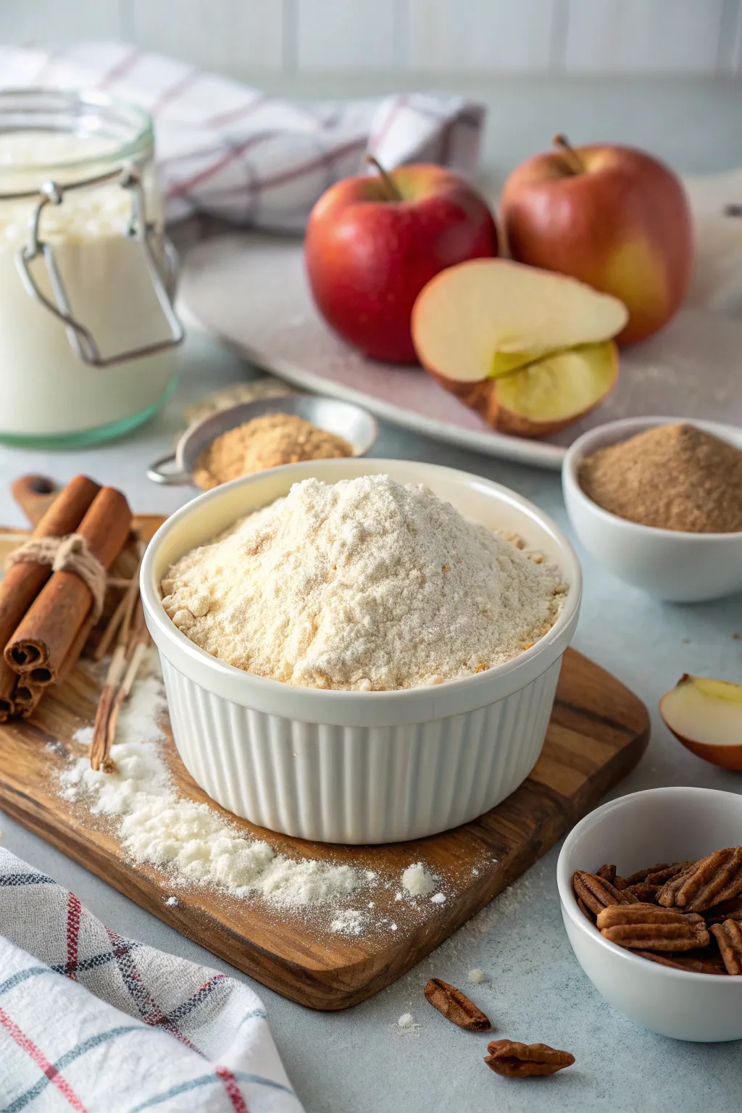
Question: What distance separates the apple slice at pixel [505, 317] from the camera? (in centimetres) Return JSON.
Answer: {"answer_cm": 68.7}

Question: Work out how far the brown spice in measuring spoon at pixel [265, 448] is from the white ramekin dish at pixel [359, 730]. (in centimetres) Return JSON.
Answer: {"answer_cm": 16.8}

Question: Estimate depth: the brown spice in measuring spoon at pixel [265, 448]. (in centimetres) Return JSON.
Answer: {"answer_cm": 63.1}

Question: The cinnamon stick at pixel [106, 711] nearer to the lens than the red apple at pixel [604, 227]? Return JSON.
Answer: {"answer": true}

